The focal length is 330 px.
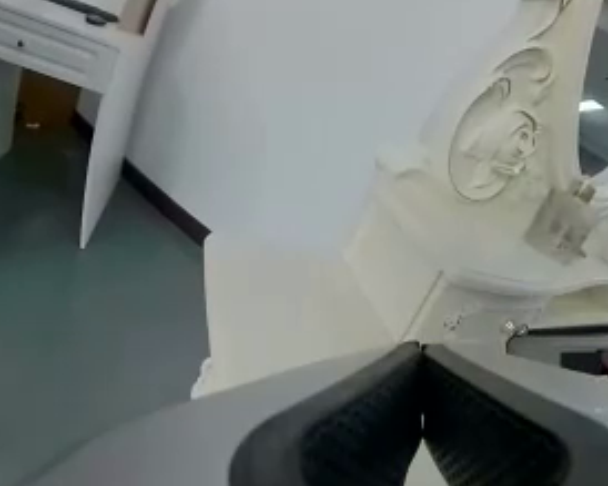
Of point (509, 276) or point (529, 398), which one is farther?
point (509, 276)

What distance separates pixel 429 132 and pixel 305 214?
108.9 cm

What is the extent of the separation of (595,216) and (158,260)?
5.072 ft

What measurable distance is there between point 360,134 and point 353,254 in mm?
940

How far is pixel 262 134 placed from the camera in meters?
1.345

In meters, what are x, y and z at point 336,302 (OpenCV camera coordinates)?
(0.026, 0.052, 0.292)

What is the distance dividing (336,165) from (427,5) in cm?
67.9

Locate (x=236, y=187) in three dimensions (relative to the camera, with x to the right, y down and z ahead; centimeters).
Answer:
(-29.6, -23.3, 148.2)

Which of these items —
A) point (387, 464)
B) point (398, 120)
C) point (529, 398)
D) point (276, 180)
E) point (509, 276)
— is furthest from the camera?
point (276, 180)

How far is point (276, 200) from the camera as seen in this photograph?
141.2 centimetres

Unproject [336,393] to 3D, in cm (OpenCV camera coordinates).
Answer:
(0.6, 3.6, 8.0)

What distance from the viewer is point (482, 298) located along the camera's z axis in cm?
22.7

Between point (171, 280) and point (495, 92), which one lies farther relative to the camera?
point (171, 280)

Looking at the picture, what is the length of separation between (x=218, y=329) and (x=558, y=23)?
413 millimetres

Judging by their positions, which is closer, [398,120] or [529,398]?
[529,398]

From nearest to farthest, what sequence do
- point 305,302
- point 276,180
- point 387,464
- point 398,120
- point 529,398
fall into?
point 529,398 → point 387,464 → point 305,302 → point 398,120 → point 276,180

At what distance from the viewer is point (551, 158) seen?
0.318m

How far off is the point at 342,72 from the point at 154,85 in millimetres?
955

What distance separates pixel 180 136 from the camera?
153.9 cm

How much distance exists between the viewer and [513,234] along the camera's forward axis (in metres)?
0.337

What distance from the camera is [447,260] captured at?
0.742 ft

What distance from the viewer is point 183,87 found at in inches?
57.17

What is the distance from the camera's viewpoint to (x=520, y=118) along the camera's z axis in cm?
27.5
